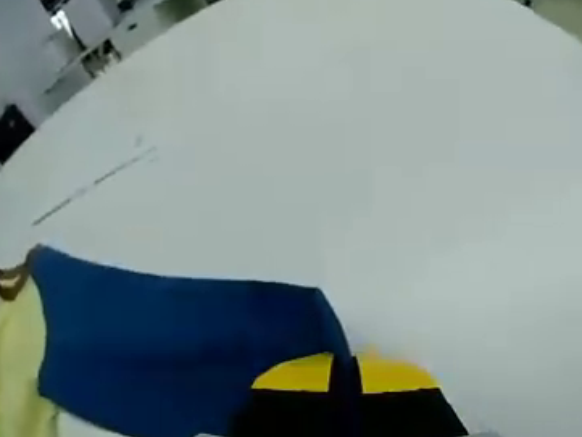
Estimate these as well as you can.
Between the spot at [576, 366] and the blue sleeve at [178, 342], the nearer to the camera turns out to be the spot at [576, 366].
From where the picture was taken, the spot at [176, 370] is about 18.0 cm away.
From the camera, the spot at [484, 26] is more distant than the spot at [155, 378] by 7.4 cm.
